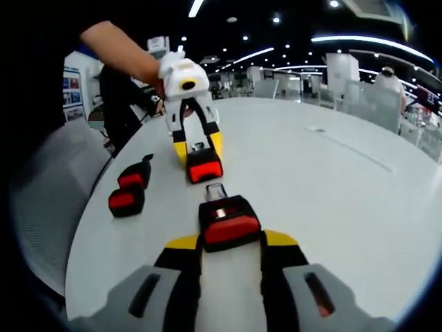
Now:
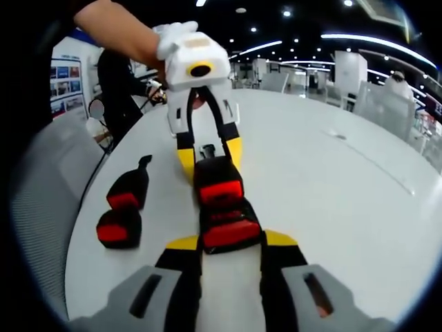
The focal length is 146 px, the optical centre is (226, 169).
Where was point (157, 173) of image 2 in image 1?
[158, 166]
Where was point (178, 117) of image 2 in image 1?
[173, 120]
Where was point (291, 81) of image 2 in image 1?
[285, 87]
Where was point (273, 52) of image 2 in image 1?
[266, 60]
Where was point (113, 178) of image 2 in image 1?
[120, 172]
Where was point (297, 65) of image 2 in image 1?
[290, 70]
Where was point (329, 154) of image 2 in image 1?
[305, 144]
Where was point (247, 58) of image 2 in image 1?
[241, 66]
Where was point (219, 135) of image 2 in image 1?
[205, 133]
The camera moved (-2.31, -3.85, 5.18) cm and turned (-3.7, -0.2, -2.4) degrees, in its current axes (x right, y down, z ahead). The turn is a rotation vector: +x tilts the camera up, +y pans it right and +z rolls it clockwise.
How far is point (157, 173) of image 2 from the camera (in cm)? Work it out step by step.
Same point in image 1: (158, 166)
Lens distortion: too large to triangulate
Estimated depth ≈ 22.5 cm
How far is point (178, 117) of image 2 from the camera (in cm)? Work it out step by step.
Same point in image 1: (173, 120)
Lens distortion: too large to triangulate
Estimated depth ≈ 16.7 cm
